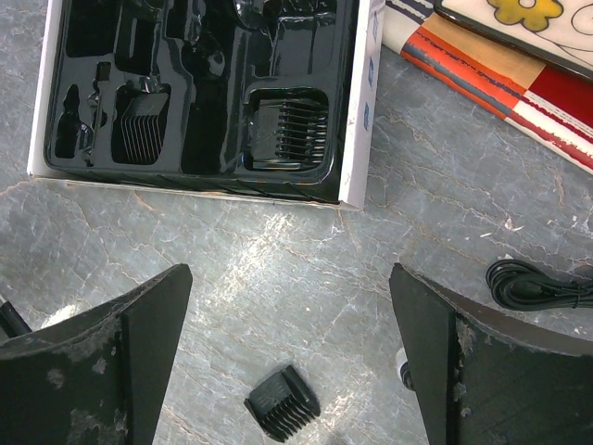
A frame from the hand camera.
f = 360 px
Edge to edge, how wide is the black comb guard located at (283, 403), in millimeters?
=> 49 mm
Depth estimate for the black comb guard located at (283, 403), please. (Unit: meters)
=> 0.286 m
